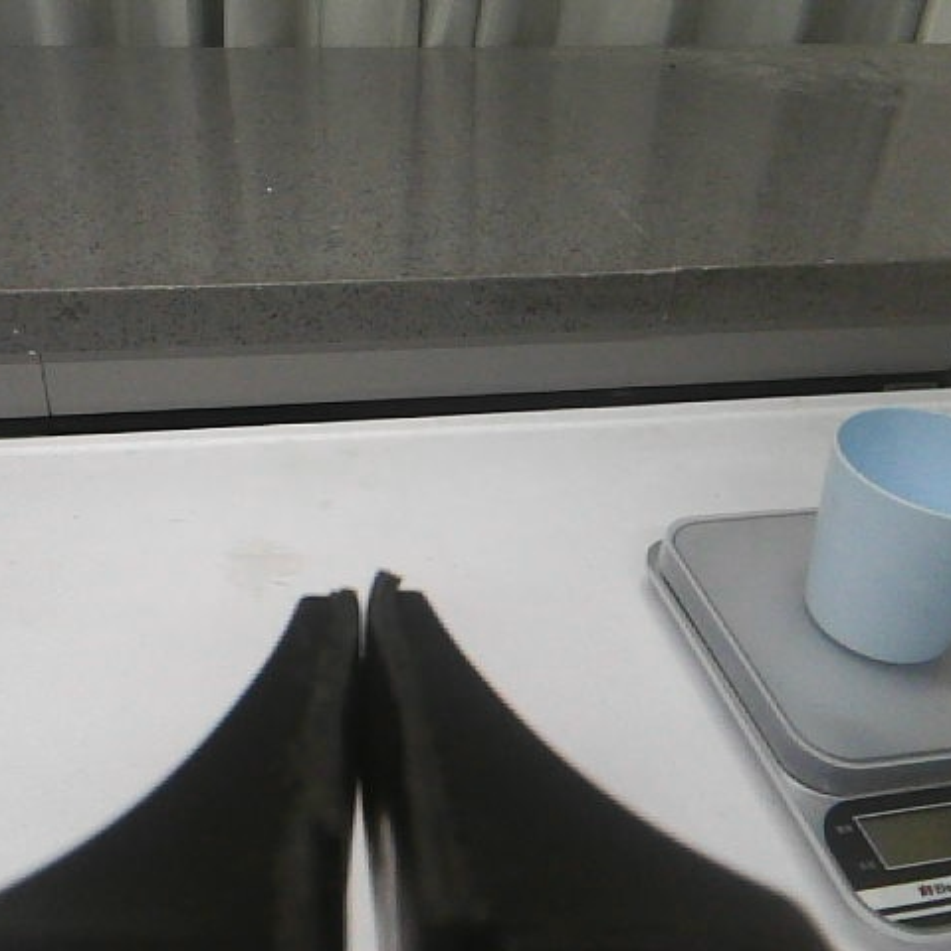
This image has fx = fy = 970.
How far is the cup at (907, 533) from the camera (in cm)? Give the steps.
True size: about 10.0 cm
Opposite edges: (886, 661), (927, 413)
Size in the image = sqrt((927 - 886)^2 + (661 - 413)^2) = 251 px
Depth = focal length * true size / size in the image = 970 * 10.0 / 251 = 38.6 cm
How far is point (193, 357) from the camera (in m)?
0.574
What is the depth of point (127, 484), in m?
0.547
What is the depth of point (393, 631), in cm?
10.8
